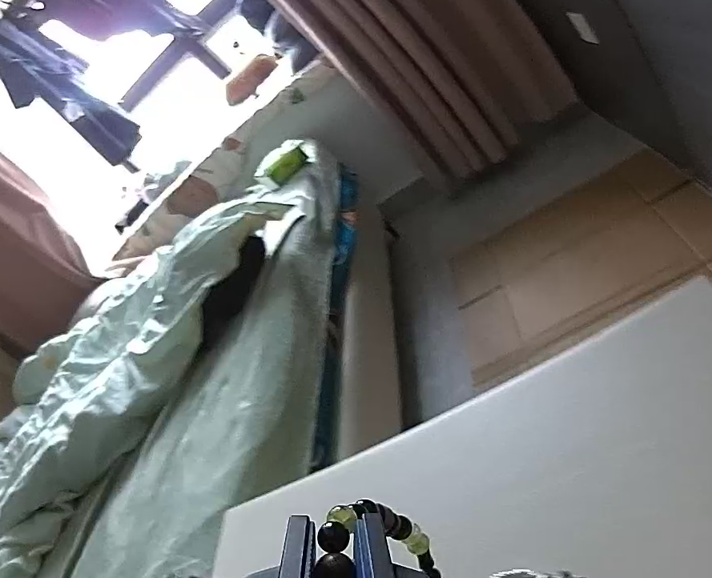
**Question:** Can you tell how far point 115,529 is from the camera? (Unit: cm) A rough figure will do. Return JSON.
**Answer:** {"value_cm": 56}

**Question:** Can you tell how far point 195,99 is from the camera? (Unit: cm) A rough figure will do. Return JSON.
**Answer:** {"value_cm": 254}

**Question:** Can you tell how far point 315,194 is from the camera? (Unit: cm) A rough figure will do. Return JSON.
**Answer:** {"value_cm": 120}

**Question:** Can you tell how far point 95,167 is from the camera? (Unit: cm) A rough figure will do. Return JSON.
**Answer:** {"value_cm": 253}

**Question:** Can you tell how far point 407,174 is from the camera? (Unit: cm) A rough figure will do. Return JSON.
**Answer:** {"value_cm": 176}

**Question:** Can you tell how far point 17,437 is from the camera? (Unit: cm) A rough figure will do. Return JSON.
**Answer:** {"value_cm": 111}

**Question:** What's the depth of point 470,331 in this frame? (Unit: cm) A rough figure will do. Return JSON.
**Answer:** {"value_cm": 113}

